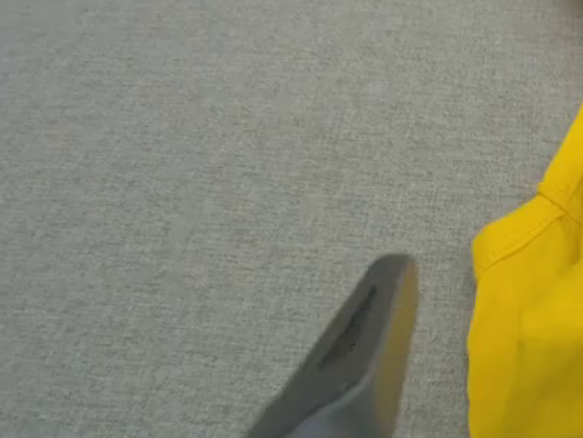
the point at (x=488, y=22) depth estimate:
28.3 cm
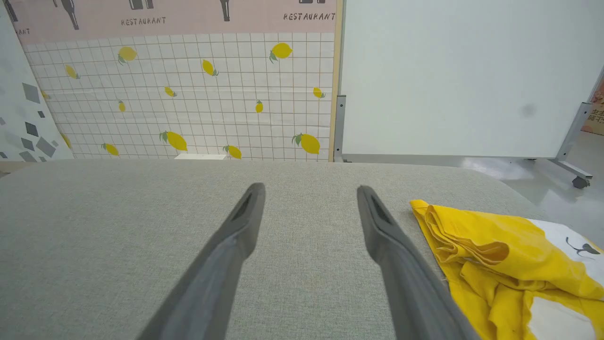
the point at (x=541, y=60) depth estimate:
93.1 cm
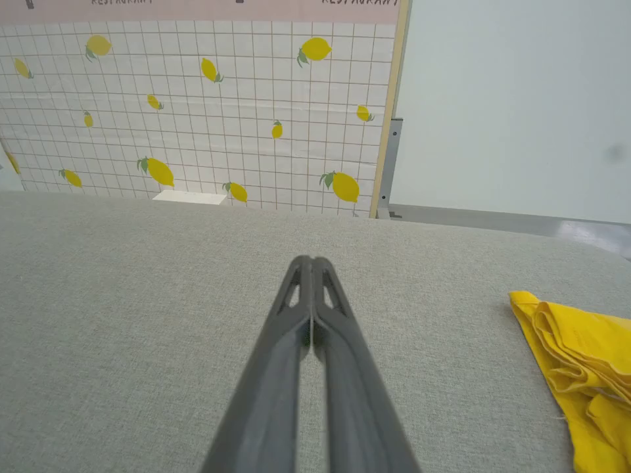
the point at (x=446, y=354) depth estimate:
26.4 cm
